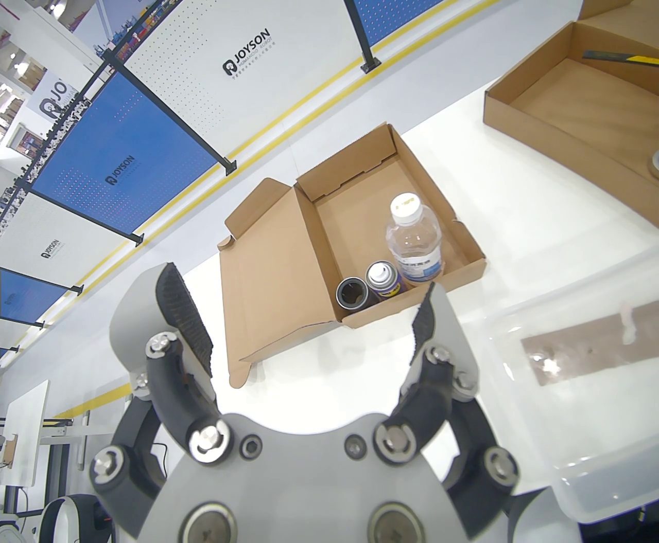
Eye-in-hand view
In camera coordinates, the surface at (x=91, y=338) has a depth of nine feet.
From where the picture was taken, the surface at (x=278, y=155) is about seven feet away.
From the look of it, the surface at (x=521, y=307) is one foot from the camera.
Looking through the camera, the spray can at (x=381, y=276) is about one foot away.
A straight line from the surface at (x=278, y=155) to the spray can at (x=381, y=276) would be seven feet long.
The estimated distance from the black cylinder at (x=352, y=294) to the surface at (x=74, y=35) is eight feet.
The segment joining the surface at (x=499, y=366) and the surface at (x=102, y=75) has a length of nine feet.
